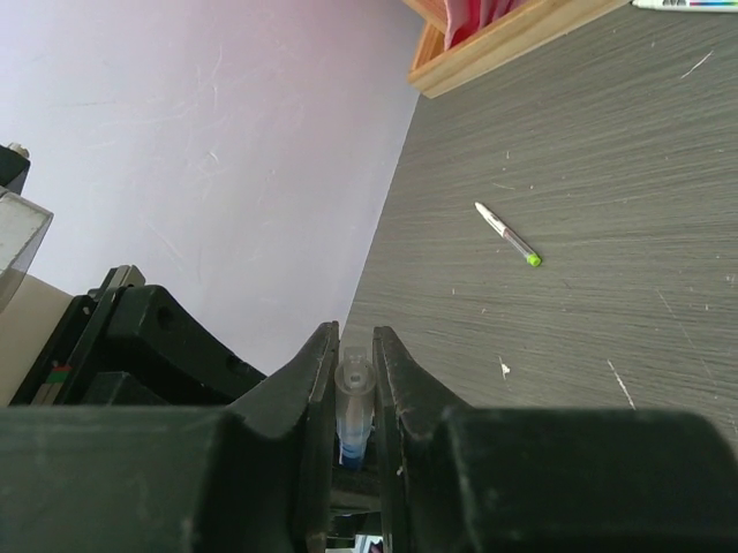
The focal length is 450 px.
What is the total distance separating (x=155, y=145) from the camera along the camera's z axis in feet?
2.02

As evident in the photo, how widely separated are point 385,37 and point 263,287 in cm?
48.6

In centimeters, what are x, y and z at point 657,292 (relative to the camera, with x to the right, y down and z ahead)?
(20.8, 0.7, 31.6)

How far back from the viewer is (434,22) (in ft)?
1.85

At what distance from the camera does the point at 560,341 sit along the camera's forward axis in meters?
0.37

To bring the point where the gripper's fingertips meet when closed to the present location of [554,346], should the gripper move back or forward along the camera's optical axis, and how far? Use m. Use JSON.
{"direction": "forward", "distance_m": 0.221}

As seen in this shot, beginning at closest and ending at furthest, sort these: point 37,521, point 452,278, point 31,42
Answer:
point 37,521, point 452,278, point 31,42

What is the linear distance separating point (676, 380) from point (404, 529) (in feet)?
0.97

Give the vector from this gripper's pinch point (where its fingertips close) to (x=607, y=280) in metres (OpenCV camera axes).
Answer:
(0.193, -0.019, 0.202)

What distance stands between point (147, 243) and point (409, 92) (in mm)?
497

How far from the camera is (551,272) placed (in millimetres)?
396

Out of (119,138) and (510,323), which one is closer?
(510,323)

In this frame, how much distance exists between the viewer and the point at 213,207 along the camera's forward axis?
2.157 ft

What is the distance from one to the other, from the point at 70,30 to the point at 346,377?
0.66 meters

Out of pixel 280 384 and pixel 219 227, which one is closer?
pixel 280 384

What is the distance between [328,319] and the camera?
0.74 metres

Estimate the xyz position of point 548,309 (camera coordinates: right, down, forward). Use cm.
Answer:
(15.9, 2.4, 38.7)

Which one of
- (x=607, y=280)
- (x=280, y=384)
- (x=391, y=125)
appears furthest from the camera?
(x=391, y=125)

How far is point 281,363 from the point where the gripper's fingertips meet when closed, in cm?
59.2

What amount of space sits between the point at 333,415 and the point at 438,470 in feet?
0.24

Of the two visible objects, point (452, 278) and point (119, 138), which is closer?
point (452, 278)

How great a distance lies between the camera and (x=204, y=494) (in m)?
0.04

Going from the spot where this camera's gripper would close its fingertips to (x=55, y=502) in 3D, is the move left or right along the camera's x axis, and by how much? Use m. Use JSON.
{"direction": "left", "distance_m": 0.018}

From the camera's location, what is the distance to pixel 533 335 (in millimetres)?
391

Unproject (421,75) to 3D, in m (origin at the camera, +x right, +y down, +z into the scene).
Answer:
(0.081, -0.285, 0.622)

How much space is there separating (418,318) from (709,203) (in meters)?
0.30

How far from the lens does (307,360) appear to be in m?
0.11
